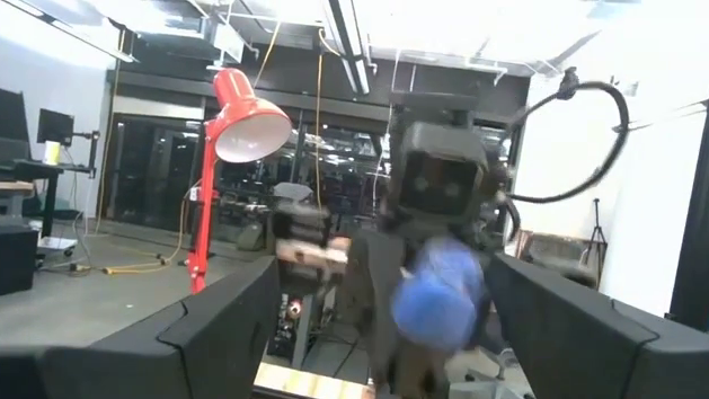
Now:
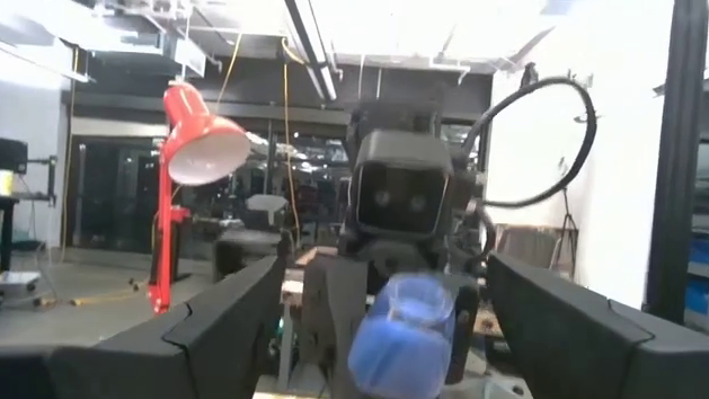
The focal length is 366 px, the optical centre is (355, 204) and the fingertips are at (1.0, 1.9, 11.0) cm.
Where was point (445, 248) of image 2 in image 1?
[473, 231]
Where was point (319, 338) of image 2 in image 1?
[357, 301]
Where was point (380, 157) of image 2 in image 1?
[422, 146]
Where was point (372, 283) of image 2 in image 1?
[407, 256]
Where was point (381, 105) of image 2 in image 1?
[423, 98]
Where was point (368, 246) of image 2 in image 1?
[405, 224]
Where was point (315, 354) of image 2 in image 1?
[351, 315]
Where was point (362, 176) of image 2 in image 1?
[406, 163]
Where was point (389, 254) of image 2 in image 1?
[423, 233]
